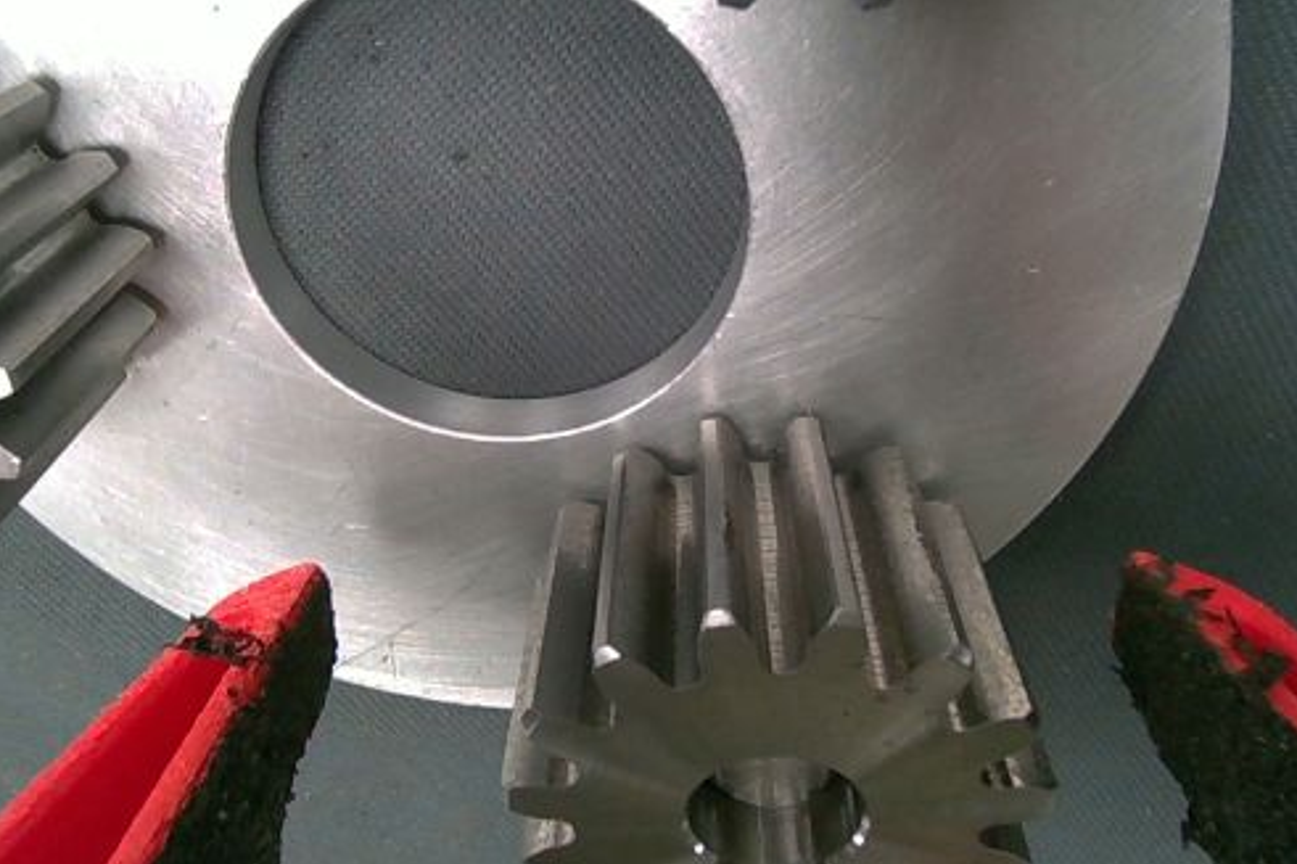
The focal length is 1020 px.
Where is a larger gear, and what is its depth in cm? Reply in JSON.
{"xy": [775, 717], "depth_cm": 8.4}
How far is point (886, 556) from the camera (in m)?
0.094
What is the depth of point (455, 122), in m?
0.098
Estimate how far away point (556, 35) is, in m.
0.093
